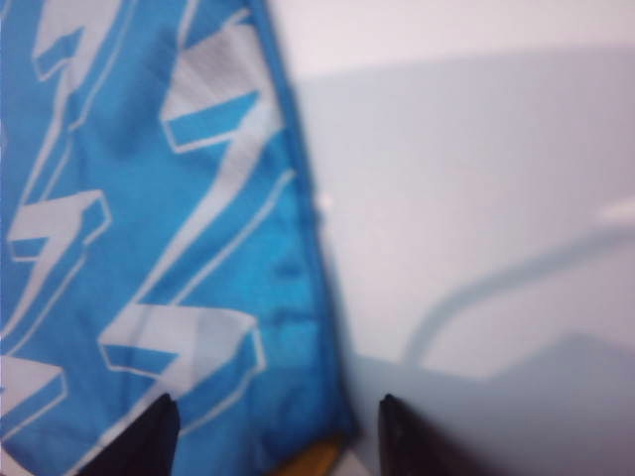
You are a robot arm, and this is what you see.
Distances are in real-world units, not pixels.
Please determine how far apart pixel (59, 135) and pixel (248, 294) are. roughly 11.4 centimetres
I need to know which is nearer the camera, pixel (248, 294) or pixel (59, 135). pixel (248, 294)
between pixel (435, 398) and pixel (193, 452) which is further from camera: pixel (193, 452)
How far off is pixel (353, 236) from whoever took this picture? roughly 11.0 centimetres
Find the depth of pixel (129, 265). roughly 16.1 centimetres
